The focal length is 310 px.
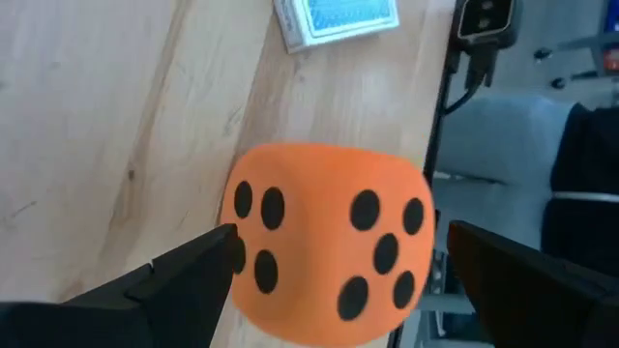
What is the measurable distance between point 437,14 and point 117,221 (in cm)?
30.0

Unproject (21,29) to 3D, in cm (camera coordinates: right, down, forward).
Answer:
(-10.3, -5.3, 11.1)

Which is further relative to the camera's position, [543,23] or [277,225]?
[543,23]

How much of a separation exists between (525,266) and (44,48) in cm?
16.9

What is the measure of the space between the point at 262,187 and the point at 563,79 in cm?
386.9

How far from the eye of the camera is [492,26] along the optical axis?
0.887 ft

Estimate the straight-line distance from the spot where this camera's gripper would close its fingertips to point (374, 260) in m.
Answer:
0.02

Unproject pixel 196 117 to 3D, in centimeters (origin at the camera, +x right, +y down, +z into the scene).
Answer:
(-5.6, -2.9, 15.2)

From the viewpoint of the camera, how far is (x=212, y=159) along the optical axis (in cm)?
15.9

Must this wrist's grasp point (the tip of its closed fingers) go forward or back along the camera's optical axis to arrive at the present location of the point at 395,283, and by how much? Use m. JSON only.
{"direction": "forward", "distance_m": 0.018}

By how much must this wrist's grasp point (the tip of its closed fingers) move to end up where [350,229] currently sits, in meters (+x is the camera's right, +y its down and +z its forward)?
(0.003, -0.001, 0.000)

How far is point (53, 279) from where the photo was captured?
12.1cm

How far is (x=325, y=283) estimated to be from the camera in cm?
10.6

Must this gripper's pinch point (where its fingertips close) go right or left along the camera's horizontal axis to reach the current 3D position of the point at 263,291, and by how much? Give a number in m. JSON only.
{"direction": "left", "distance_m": 0.029}

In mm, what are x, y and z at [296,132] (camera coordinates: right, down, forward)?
(-9, -27, 192)

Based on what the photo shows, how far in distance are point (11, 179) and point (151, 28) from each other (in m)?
0.08

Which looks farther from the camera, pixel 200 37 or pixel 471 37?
pixel 471 37

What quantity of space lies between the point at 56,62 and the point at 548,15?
3.92 metres

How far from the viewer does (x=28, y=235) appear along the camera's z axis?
0.12 m

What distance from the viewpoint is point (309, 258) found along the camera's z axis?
0.348 feet

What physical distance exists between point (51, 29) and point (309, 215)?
118 mm

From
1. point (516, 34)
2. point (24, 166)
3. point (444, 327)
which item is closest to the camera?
point (24, 166)

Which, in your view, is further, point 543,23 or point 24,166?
point 543,23

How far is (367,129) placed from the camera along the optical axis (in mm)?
232

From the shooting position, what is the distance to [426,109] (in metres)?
0.28

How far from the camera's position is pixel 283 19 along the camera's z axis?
6.89 inches

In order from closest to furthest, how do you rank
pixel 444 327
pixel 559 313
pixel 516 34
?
1. pixel 559 313
2. pixel 516 34
3. pixel 444 327
